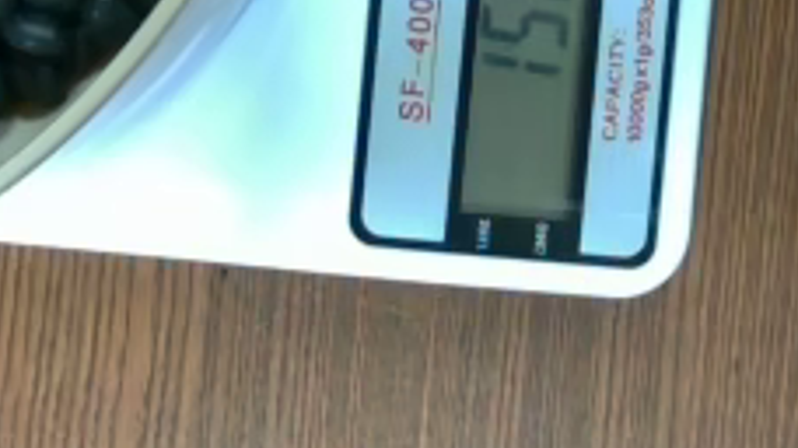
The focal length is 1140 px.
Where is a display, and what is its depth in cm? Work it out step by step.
Position in the image: (526, 33)
Edges: (473, 69), (581, 77)
Size in pixels = sqrt((581 - 473)**2 + (77 - 69)**2) = 108 px
Physical size ~ 1.9 cm
Distance from the camera = focal length * physical size / size in pixels = 1140 * 1.9 / 108 = 20.1 cm
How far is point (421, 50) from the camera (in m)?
0.202
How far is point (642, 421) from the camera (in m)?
0.221
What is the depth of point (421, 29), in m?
0.202
